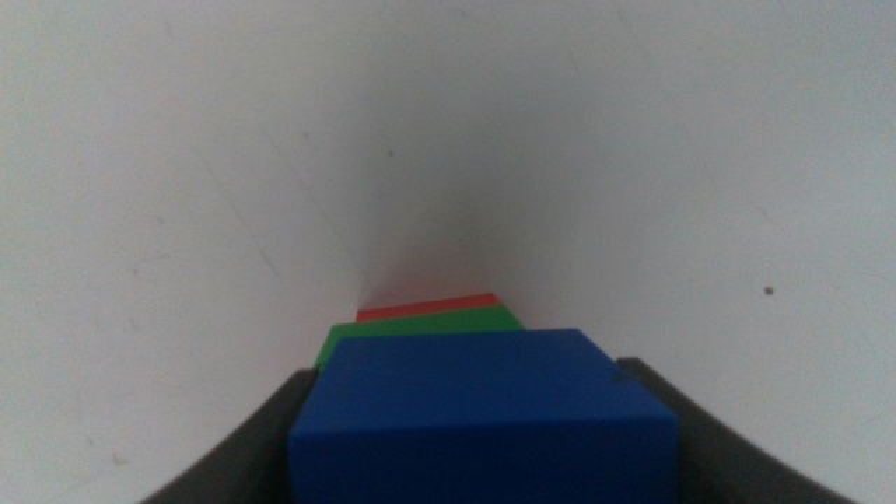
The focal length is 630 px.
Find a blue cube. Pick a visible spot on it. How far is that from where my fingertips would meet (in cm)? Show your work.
Where the fingertips would meet: at (468, 417), depth ≈ 11.9 cm
Blue cube: at (483, 417), depth ≈ 9.6 cm
Ahead = object depth − fingertip depth = 9.6 − 11.9 = -2.3 cm
Right of the fingertips ≈ 0.2 cm
Down from the fingertips ≈ -0.6 cm
Distance = √(ahead² + right² + down²) = √((-2.3)² + 0.2² + (-0.6)²) = 2.4 cm
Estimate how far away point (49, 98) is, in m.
0.209
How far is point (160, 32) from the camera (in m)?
0.211
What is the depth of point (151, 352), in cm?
22.1
